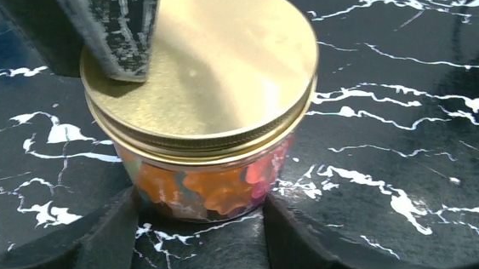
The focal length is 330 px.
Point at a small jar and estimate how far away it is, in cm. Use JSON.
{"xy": [202, 133], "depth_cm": 9.3}
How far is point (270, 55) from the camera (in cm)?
10.8
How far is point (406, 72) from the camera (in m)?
0.193
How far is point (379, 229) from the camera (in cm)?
14.5
